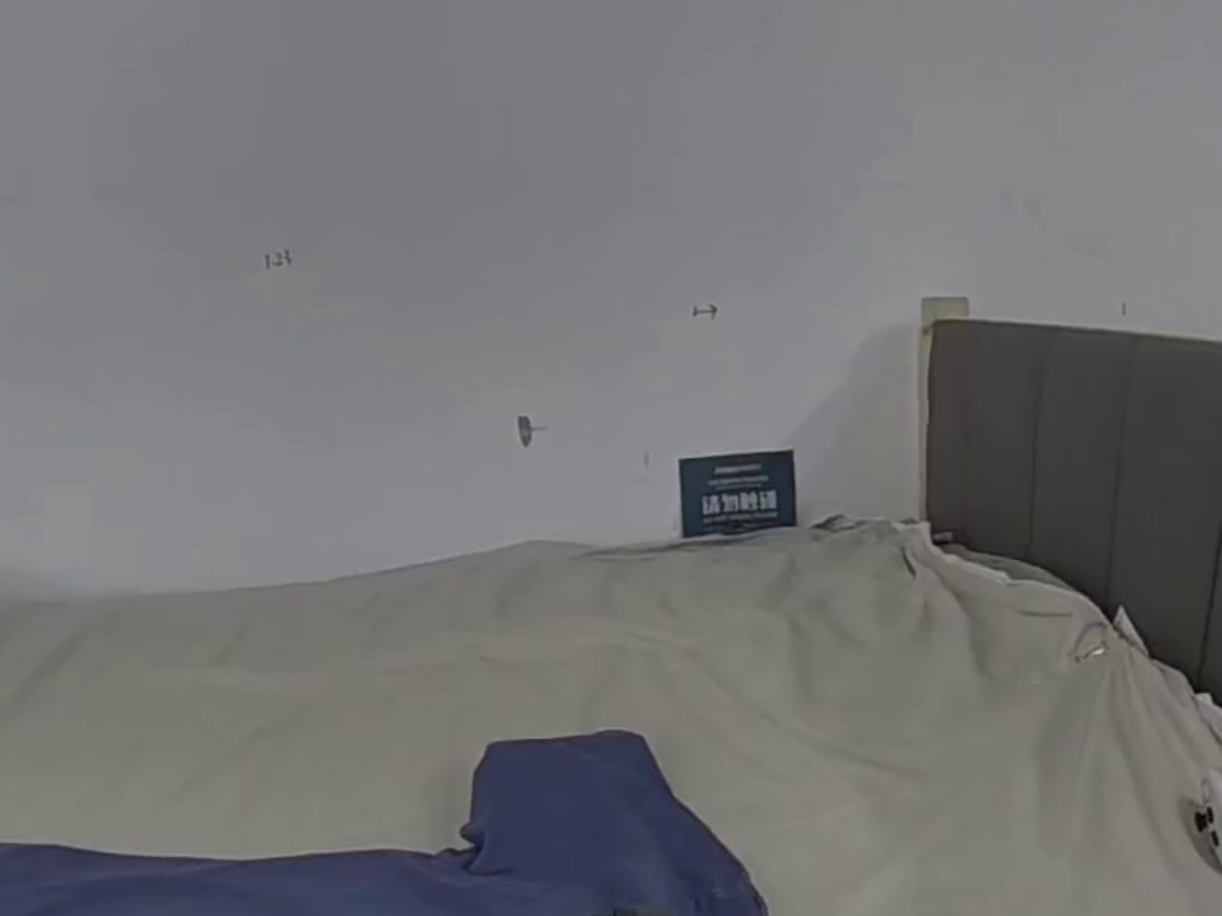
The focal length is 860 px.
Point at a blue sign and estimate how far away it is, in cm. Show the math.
Location: (732, 492)
Endpoints: (682, 498), (794, 489)
Apparent size = √((794 - 682)² + (498 - 489)²) = 112 px
Actual size ≈ 17.1 cm
Distance = focal length · actual size / apparent size = 860 · 17.1 / 112 = 131.3 cm
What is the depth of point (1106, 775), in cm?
52.6
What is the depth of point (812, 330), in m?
1.225
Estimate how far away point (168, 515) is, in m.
1.188
